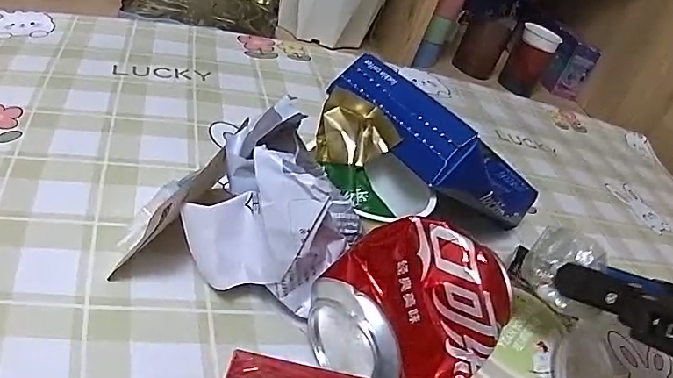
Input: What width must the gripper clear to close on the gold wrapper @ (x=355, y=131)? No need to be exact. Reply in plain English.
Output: In reality, the gold wrapper @ (x=355, y=131) is 52 mm wide.
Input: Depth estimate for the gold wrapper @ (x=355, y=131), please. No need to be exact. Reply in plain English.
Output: The image puts the gold wrapper @ (x=355, y=131) at a depth of 327 mm.
